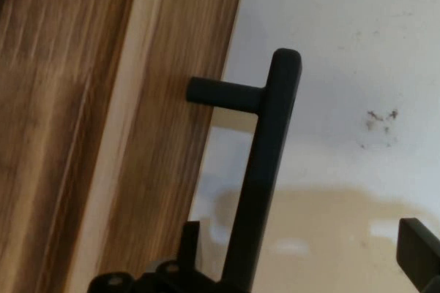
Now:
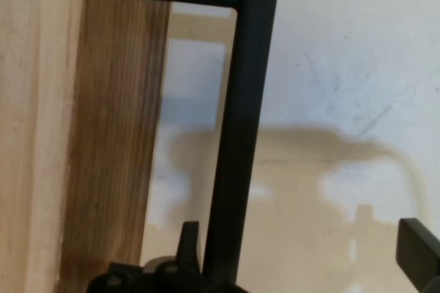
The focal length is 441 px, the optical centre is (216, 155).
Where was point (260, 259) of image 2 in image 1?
out of view
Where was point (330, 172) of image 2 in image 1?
out of view
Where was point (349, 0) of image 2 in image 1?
out of view
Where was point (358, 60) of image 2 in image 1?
out of view
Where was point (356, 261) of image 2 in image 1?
out of view
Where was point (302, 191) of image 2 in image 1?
out of view
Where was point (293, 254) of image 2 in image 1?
out of view
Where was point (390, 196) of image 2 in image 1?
out of view
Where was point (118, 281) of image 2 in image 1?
on the gripper
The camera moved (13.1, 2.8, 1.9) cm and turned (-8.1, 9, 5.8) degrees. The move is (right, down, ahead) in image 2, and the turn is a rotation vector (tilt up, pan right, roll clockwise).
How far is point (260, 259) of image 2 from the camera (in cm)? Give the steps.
Match in image 1: out of view, so can't triangulate
Depth ~ 25.1 cm
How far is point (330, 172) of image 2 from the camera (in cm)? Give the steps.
Match in image 1: out of view, so can't triangulate
Depth ~ 24.4 cm
